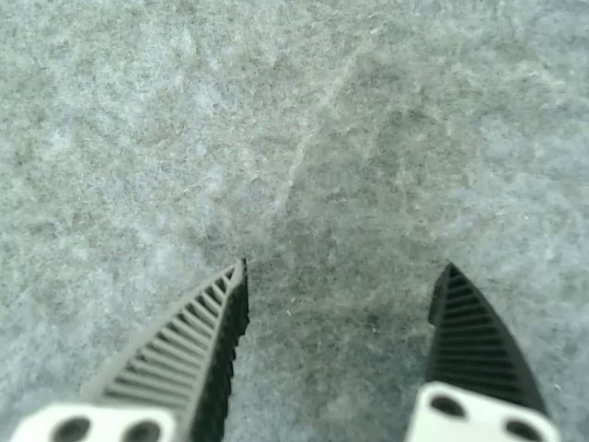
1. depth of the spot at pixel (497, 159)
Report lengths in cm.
17.2 centimeters
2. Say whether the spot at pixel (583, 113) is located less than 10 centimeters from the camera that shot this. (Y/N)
N
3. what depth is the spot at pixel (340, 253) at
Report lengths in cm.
17.3 centimeters
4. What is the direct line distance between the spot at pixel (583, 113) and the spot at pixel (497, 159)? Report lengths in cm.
4.1 centimeters
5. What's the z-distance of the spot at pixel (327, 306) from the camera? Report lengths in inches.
6.7 inches
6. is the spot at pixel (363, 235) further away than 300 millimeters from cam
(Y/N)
N
